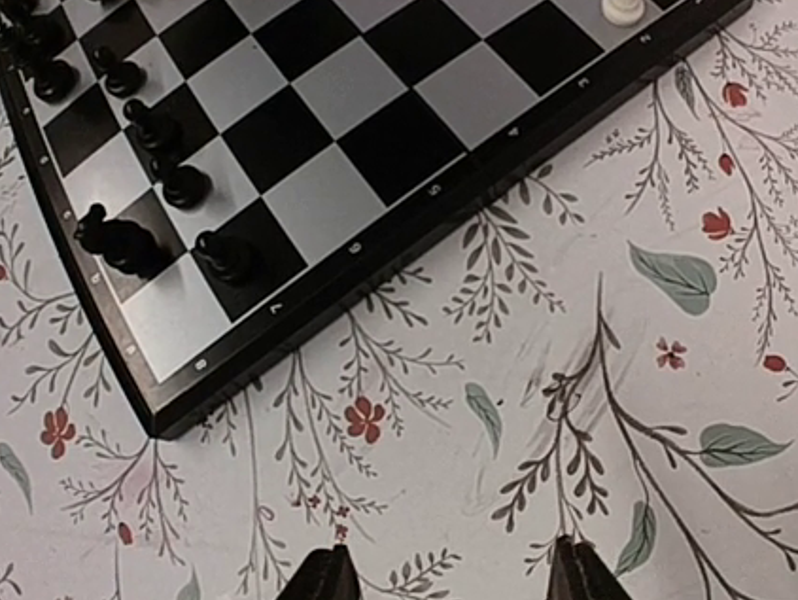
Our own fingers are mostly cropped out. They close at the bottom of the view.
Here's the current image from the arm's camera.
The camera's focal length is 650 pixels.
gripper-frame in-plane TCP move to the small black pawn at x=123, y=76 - Left: 0.126 m, up: 0.050 m
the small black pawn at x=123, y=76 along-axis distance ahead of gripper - 0.174 m
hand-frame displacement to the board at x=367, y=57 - Left: 0.027 m, up: 0.052 m, forward: 0.172 m
